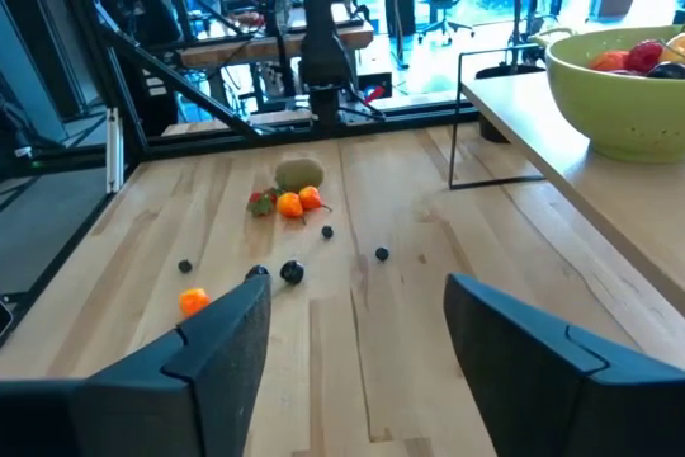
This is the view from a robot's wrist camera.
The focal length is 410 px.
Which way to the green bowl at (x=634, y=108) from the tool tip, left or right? Right
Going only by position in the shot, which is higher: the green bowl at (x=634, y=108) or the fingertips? The green bowl at (x=634, y=108)
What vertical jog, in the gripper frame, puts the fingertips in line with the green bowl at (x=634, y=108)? Up: 1.5 inches
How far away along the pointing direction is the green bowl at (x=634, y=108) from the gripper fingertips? Approximately 6.3 inches
